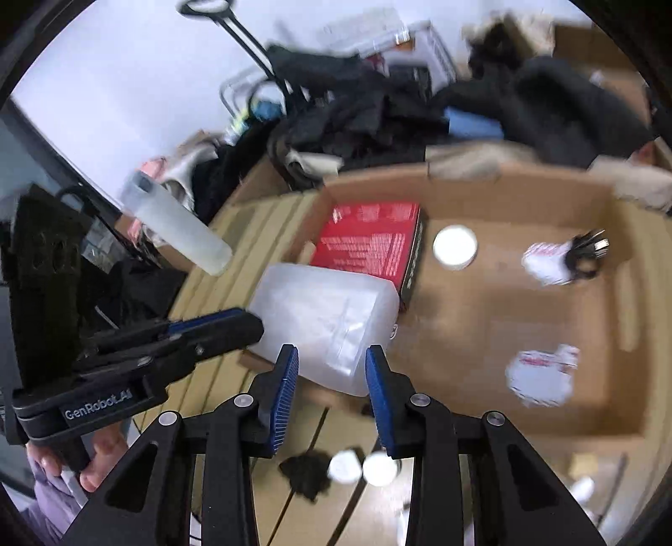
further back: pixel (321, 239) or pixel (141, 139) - pixel (141, 139)
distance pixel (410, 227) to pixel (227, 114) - 1.005 m
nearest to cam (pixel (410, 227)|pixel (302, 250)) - pixel (410, 227)
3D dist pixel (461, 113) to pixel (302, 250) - 0.445 m
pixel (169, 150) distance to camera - 1.096 m
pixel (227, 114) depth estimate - 0.819 m
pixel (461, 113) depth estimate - 0.386 m
